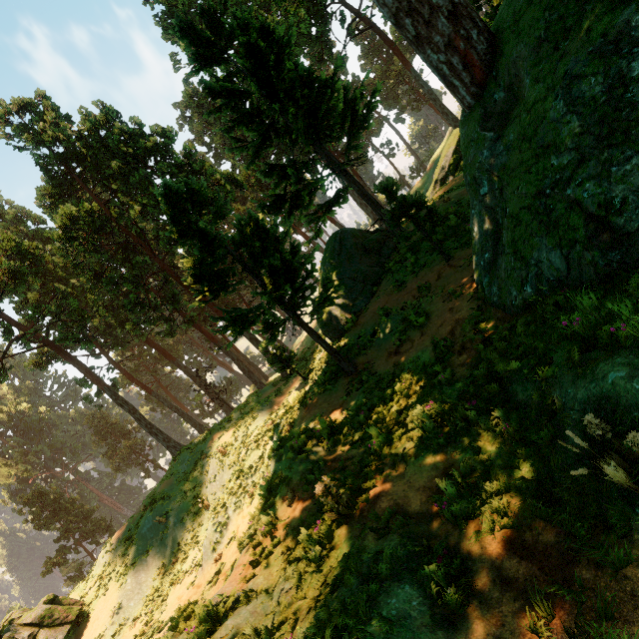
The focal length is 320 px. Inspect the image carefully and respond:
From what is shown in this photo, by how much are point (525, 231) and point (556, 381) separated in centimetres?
335

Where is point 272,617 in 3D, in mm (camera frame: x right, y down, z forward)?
(-751, 4722, 5062)

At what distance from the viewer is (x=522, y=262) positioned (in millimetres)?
6246

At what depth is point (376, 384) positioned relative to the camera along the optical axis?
9578mm

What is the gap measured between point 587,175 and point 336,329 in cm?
1069

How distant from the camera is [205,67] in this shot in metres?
14.7

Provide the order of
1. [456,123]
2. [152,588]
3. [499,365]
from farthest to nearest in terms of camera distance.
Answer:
[456,123] → [152,588] → [499,365]

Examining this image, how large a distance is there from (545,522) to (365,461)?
3718 mm

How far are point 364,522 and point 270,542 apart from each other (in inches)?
114

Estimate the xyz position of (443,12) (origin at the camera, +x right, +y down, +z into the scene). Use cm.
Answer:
(326, -806, 839)

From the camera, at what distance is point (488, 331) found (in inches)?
276

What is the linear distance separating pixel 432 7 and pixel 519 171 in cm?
559

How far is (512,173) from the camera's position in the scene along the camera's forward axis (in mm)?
6898

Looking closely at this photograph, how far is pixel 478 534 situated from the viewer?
4008 mm

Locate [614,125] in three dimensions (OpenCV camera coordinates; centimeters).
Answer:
(408, -269, 442)

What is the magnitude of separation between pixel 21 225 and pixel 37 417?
46047 millimetres

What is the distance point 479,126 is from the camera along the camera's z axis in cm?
864

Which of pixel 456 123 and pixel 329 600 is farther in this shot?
pixel 456 123

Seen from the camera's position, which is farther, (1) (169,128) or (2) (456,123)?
(2) (456,123)

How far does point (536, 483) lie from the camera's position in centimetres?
391

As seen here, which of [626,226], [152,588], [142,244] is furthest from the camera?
[142,244]

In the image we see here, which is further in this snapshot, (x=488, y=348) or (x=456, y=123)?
(x=456, y=123)

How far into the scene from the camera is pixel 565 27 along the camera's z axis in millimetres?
5848
